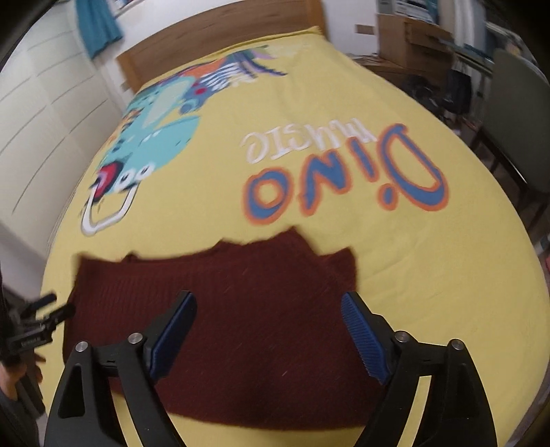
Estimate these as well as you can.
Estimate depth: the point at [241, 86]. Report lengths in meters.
The point at [241, 86] appears at a camera distance of 0.691 meters.
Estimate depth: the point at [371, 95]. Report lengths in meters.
The point at [371, 95] appears at a camera distance of 0.483 meters.
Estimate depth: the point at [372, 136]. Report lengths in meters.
The point at [372, 136] appears at a camera distance of 0.365 meters.
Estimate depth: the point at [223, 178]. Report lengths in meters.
The point at [223, 178] appears at a camera distance of 0.371 meters.
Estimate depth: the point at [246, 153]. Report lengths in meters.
The point at [246, 153] appears at a camera distance of 0.400 meters.
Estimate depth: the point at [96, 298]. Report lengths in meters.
The point at [96, 298] appears at a camera distance of 0.280 meters.
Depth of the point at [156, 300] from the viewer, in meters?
By my estimate, the point at [156, 300] is 0.260 meters from the camera.
